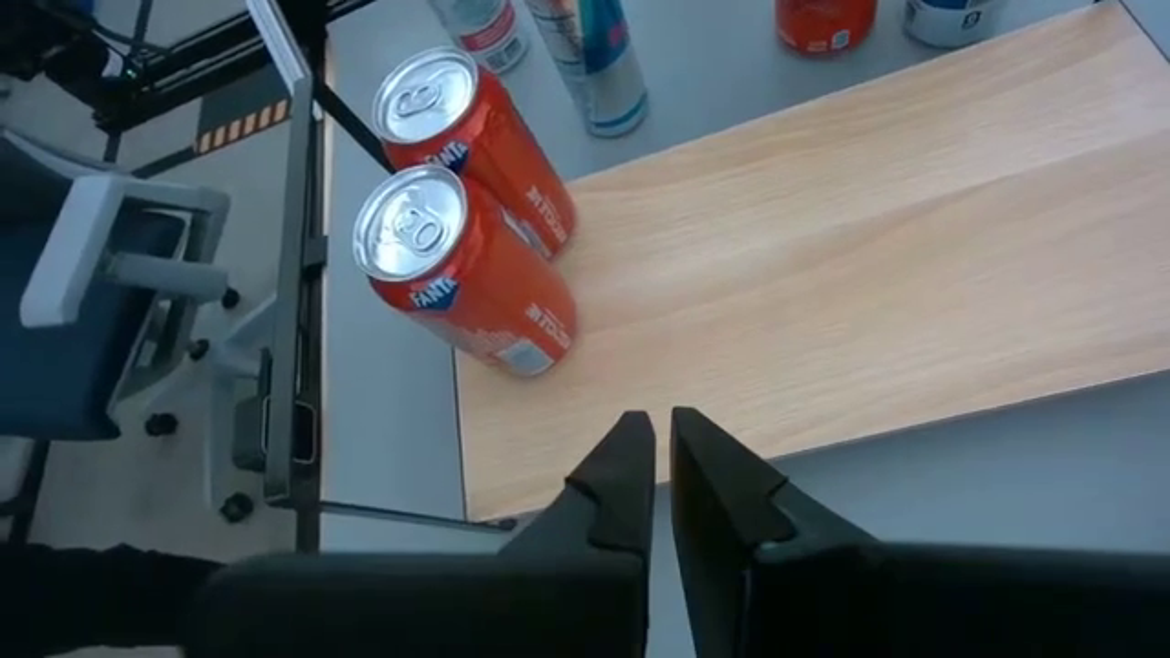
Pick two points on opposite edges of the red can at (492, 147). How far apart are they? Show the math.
Physical span: about 11.3 cm
Opposite edges: (383, 81), (568, 193)
Span in the image = sqrt((568 - 383)^2 + (193 - 81)^2) = 216 px
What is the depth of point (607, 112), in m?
0.414
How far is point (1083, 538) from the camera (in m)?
0.271
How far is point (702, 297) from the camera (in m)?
0.324
